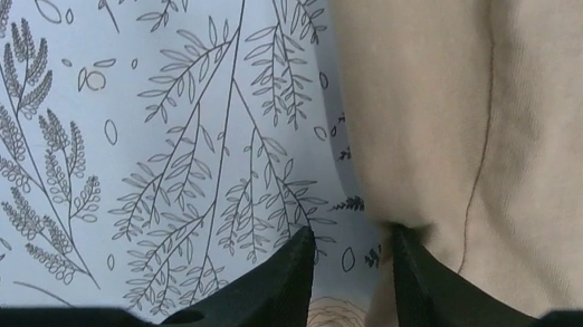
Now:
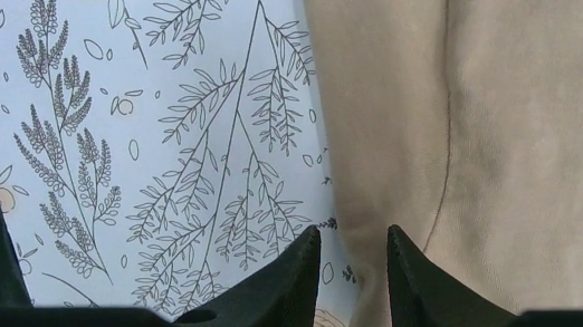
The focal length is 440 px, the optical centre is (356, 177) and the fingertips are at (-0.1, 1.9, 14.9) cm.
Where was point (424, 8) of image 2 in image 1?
out of view
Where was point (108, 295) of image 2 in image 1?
[95, 301]
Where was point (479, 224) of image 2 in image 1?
[523, 196]
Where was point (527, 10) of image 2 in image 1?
out of view
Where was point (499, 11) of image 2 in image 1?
out of view
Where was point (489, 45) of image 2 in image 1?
out of view
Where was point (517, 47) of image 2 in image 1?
out of view
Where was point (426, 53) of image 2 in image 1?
out of view
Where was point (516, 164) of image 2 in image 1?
[565, 127]
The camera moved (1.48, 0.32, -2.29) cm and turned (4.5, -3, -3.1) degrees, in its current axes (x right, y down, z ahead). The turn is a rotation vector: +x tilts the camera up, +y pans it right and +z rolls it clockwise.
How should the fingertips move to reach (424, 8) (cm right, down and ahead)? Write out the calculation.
In image 1: out of view, so can't triangulate
Depth by eye: about 14.4 cm
Right of the camera = (x - centre x) * depth / focal length = (424 - 356) * 14.4 / 440 = 2.2 cm
Down from the camera = (y - centre y) * depth / focal length = (8 - 177) * 14.4 / 440 = -5.5 cm
Offset = (right, down, depth) - fingertips = (2.2, -5.5, 14.4) - (-0.1, 1.9, 14.9) = (2.3, -7.4, -0.5) cm
Between the fingers? no
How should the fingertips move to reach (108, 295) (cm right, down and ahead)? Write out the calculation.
In image 1: (95, 301)
Lens distortion: small
Corrected for the turn = (95, 301) rotated by (-4.5, 3, 3.1) degrees = (112, 321)
Shift in y = 321 - 295 = 26 px
Pixels from centre = 321 - 177 = 144 px
Depth = (focal length * move down - pixels from centre * move ahead) / shift = (440 * 0.32 - 144 * (-2.29)) / 26 = (140.8 - (-329.76)) / 26 = 470.56 / 26 = 18.1 cm
Right of the camera = (x - centre x) * depth / focal length = (108 - 356) * 18.1 / 440 = -10.2 cm
Down from the camera = (y - centre y) * depth / focal length = (295 - 177) * 18.1 / 440 = 4.9 cm
Offset = (right, down, depth) - fingertips = (-10.2, 4.9, 18.1) - (-0.1, 1.9, 14.9) = (-10.1, 3.0, 3.2) cm
Between the fingers? no
